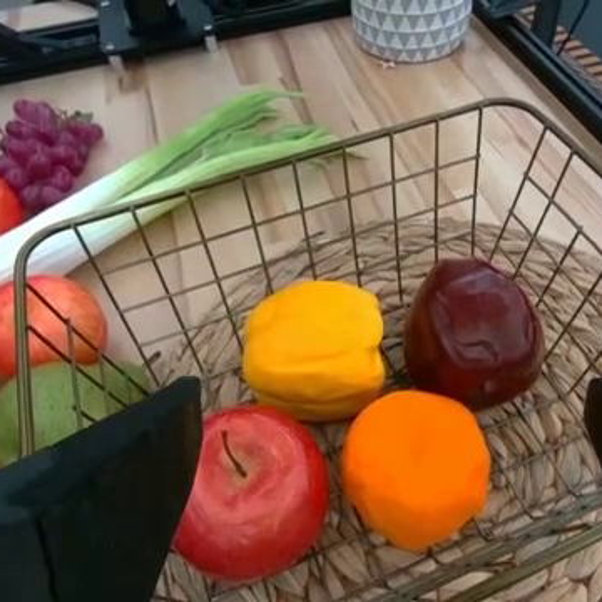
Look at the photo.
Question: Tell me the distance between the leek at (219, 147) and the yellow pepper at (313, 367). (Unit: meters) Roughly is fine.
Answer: 0.26 m

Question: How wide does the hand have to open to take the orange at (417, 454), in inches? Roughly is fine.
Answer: 3 in

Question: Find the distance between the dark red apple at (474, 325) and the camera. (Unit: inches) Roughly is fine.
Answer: 11 in

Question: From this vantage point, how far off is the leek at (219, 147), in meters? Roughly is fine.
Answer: 0.46 m

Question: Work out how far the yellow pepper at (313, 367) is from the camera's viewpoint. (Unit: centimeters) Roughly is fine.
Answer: 28 cm

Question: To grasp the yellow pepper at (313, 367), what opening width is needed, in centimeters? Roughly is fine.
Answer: 7 cm

